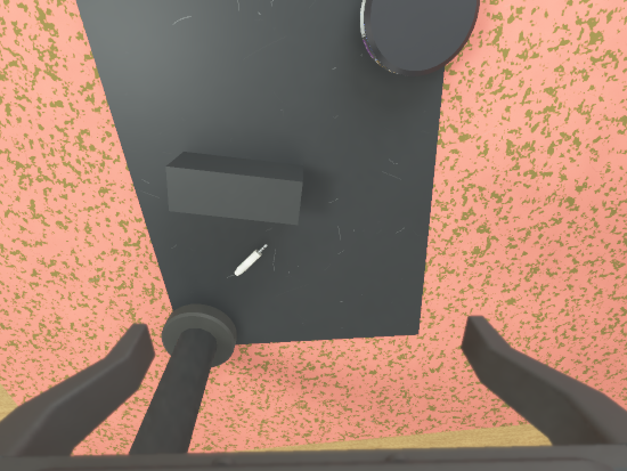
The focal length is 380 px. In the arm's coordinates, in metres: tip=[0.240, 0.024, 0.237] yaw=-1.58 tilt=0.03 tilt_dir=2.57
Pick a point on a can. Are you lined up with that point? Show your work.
Can: at (416, 31)
Where the gripper would land: (306, 151)
Offset right in the image ≈ 0.085 m
Offset up in the image ≈ 0.094 m
Image right, in the arm's axes = (cos(yaw), sin(yaw)) = (cos(-1.58), sin(-1.58)) = (-0.009, -1.000)
Image up, in the arm's axes = (-sin(yaw), cos(yaw)) = (1.000, -0.009)
Move = offset right × image right + offset up × image up = 0.085 × (-0.009, -1.000) + 0.094 × (1.000, -0.009) = (0.093, -0.086) m
New position = tip + move = (0.240, 0.024) + (0.093, -0.086) = (0.333, -0.062) m
Distance to move = √(0.093² + (-0.086)²) = 0.127 m
Lined up (within 0.02 m)? 0.127 ≥ 0.02, so no
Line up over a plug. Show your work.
Plug: at (250, 260)
Where the gripper would land: (306, 151)
Offset right in the image ≈ -0.065 m
Offset up in the image ≈ -0.115 m
Image right, in the arm's axes = (cos(yaw), sin(yaw)) = (cos(-1.58), sin(-1.58)) = (-0.009, -1.000)
Image up, in the arm's axes = (-sin(yaw), cos(yaw)) = (1.000, -0.009)
Move = offset right × image right + offset up × image up = -0.065 × (-0.009, -1.000) + (-0.115) × (1.000, -0.009) = (-0.114, 0.066) m
New position = tip + move = (0.240, 0.024) + (-0.114, 0.066) = (0.126, 0.090) m
Distance to move = √((-0.114)² + 0.066²) = 0.132 m
Lined up already (within 0.02 m)? 0.132 ≥ 0.02, so no
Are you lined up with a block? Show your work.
Block: at (235, 187)
Where the gripper would land: (306, 151)
Offset right in the image ≈ -0.062 m
Offset up in the image ≈ -0.018 m
Image right, in the arm's axes = (cos(yaw), sin(yaw)) = (cos(-1.58), sin(-1.58)) = (-0.009, -1.000)
Image up, in the arm's axes = (-sin(yaw), cos(yaw)) = (1.000, -0.009)
Move = offset right × image right + offset up × image up = -0.062 × (-0.009, -1.000) + (-0.018) × (1.000, -0.009) = (-0.017, 0.062) m
New position = tip + move = (0.240, 0.024) + (-0.017, 0.062) = (0.223, 0.086) m
Distance to move = √((-0.017)² + 0.062²) = 0.064 m
Lined up (within 0.02 m)? 0.064 ≥ 0.02, so no
